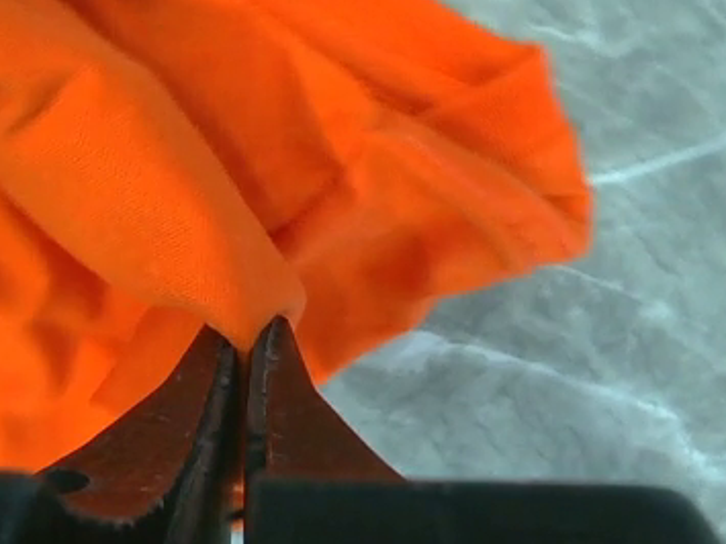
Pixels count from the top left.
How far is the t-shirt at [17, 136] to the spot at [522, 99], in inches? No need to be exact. Approx. 4 inches.
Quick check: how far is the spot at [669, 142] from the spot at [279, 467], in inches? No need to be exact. Approx. 6 inches.
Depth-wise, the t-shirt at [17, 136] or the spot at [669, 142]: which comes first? The t-shirt at [17, 136].
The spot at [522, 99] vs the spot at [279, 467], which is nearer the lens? The spot at [279, 467].
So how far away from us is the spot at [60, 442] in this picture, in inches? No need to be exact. Approx. 7 inches.
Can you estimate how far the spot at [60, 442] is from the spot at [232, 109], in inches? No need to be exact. Approx. 3 inches.
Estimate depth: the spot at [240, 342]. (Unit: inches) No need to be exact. Approx. 5 inches.
